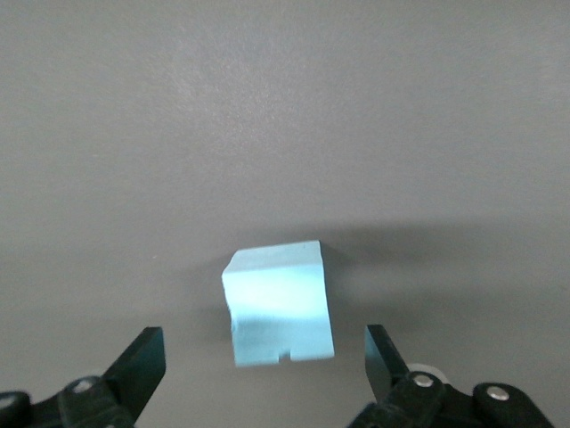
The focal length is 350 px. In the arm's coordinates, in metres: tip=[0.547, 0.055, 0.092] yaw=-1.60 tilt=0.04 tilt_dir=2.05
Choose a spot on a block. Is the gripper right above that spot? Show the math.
Block: pixel (273, 284)
Spot straight below the gripper: (272, 316)
Gap right in the picture ≈ 0.001 m
Gap up in the picture ≈ 0.020 m
Picture right, in the arm's axes = (cos(yaw), sin(yaw)) = (cos(-1.60), sin(-1.60)) = (-0.029, -1.000)
Picture up, in the arm's axes = (-sin(yaw), cos(yaw)) = (1.000, -0.029)
Move = gap right × picture right + gap up × picture up = 0.001 × (-0.029, -1.000) + 0.020 × (1.000, -0.029) = (0.020, -0.002) m
Target = tip + move = (0.547, 0.055) + (0.020, -0.002) = (0.567, 0.053) m
Length of the move = √(0.020² + (-0.002)²) = 0.02010 m
Lined up (within 0.02 m)? 0.02010 ≥ 0.02, so no
